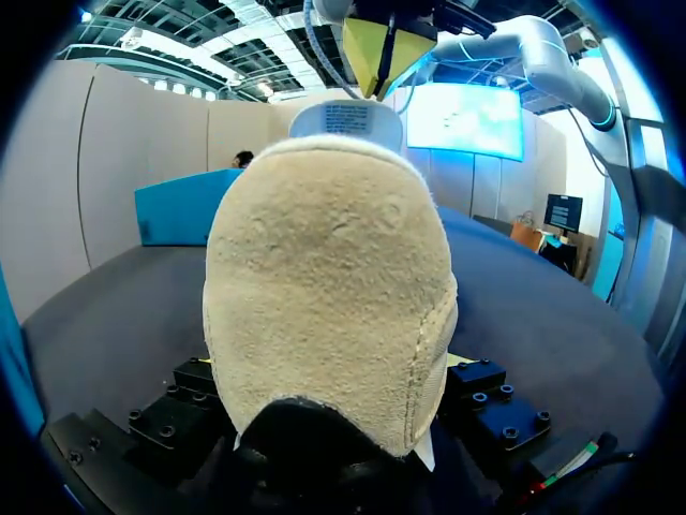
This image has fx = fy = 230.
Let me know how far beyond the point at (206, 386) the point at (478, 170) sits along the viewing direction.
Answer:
1.66m.
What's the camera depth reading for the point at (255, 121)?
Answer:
2.22m.
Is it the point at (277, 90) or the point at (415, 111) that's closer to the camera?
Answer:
The point at (415, 111).
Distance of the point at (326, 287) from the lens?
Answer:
0.05m.
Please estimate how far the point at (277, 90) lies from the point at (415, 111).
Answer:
3.42m.
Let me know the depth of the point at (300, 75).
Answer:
3.16m.
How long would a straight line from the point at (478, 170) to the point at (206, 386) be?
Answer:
2.32m.
